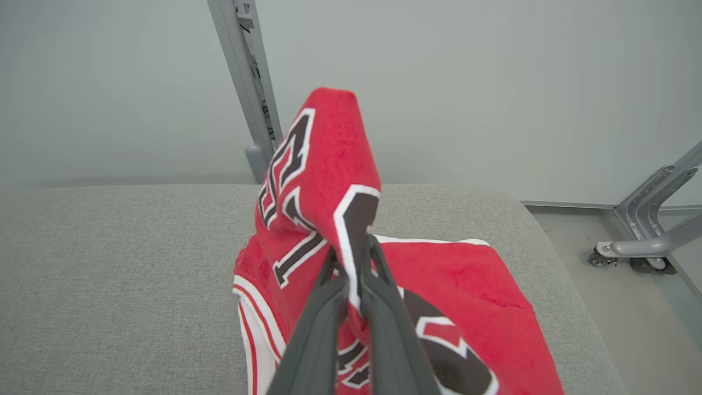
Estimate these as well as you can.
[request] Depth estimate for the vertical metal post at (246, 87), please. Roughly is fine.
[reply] It's 50 centimetres away.
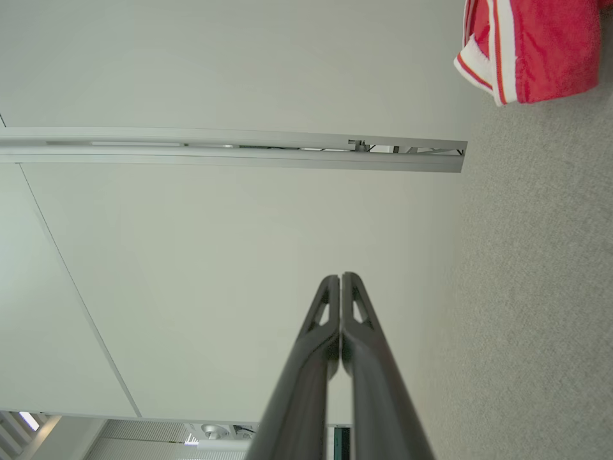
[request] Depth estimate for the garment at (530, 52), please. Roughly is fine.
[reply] It's 15 centimetres away.
